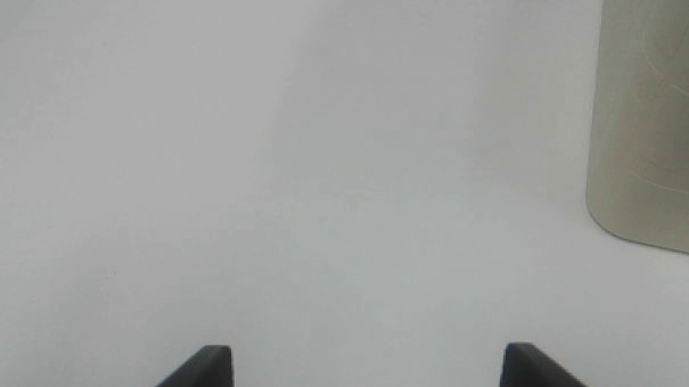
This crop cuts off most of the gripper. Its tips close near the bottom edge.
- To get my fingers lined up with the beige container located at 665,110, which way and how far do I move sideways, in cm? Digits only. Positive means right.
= 15.6
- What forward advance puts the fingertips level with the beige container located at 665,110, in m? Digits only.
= 0.191
